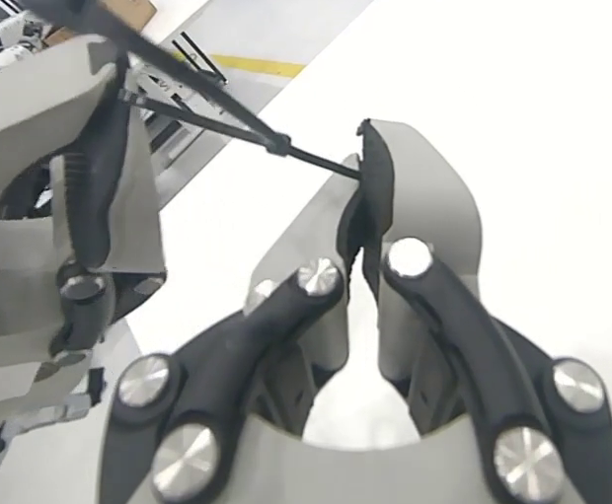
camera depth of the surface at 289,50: 2283 mm
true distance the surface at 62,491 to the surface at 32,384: 1465 mm
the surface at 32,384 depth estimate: 160 mm
